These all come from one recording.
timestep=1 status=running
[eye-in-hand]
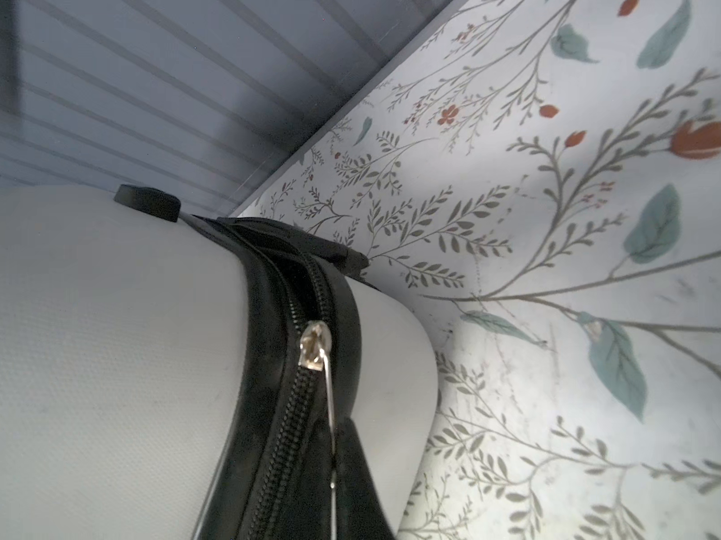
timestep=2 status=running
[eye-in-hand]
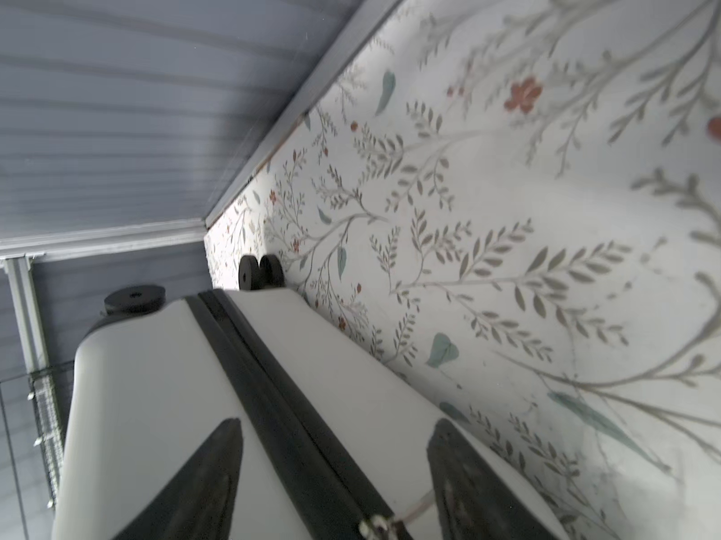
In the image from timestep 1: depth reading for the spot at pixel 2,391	6.1cm
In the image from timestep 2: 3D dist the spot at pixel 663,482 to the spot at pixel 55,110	47.3cm
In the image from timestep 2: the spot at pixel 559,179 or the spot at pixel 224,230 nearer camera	the spot at pixel 559,179
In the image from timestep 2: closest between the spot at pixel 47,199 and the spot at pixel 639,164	the spot at pixel 639,164
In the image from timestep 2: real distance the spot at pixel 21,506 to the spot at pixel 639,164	102.8cm
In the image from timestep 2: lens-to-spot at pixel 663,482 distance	13.3cm
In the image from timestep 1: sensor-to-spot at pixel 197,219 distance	13.0cm
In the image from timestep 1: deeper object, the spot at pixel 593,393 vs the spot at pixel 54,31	the spot at pixel 54,31
